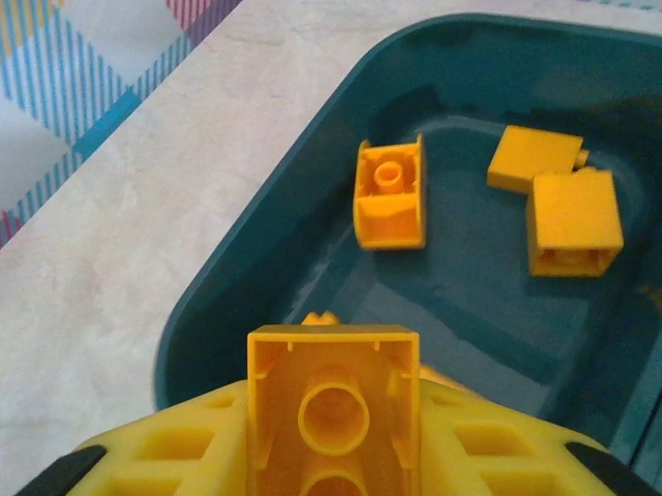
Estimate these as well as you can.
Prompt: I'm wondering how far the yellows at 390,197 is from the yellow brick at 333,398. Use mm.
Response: 131 millimetres

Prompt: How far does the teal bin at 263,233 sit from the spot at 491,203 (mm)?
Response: 126 millimetres

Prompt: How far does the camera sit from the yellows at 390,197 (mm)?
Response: 196 millimetres

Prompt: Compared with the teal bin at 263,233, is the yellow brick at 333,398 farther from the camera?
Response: no

